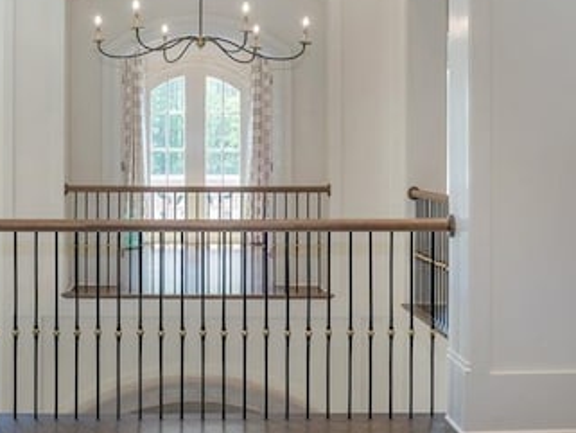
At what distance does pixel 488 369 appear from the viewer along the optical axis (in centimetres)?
399

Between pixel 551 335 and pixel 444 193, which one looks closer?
pixel 551 335

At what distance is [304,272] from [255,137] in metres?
1.84

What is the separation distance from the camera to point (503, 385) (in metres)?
4.00

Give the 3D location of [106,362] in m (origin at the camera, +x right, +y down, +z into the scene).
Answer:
(-1.67, 1.34, 7.38)

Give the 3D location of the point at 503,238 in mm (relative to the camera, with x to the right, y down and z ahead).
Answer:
(1014, 95, 3960)

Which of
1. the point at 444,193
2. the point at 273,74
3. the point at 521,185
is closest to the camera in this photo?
the point at 521,185

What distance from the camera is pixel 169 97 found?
9.86m

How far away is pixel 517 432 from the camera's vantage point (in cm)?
399

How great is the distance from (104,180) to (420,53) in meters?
3.28

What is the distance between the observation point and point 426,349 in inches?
264

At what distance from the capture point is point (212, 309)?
24.0 feet

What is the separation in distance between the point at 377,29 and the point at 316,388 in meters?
3.37

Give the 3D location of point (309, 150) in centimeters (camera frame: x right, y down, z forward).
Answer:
(21, -67, 811)

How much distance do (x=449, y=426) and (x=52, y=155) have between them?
442 centimetres

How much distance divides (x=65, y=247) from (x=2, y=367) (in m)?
1.23

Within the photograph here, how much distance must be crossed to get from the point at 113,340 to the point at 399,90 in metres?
3.39

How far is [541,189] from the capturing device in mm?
3977

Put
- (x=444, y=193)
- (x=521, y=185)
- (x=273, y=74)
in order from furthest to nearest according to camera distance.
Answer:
1. (x=273, y=74)
2. (x=444, y=193)
3. (x=521, y=185)

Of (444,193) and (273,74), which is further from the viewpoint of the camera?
(273,74)

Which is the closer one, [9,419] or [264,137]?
[9,419]

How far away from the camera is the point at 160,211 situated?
9.58 m

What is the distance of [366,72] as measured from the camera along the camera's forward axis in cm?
751
